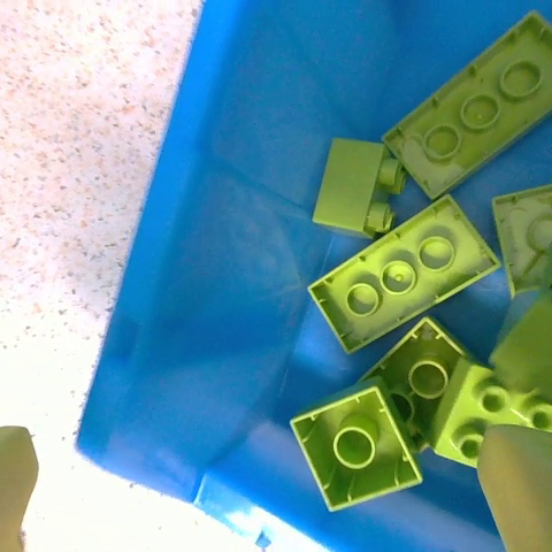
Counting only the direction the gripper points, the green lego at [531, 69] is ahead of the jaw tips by 10 cm.
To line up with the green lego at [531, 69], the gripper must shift right.
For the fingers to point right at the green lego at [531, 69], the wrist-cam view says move up.
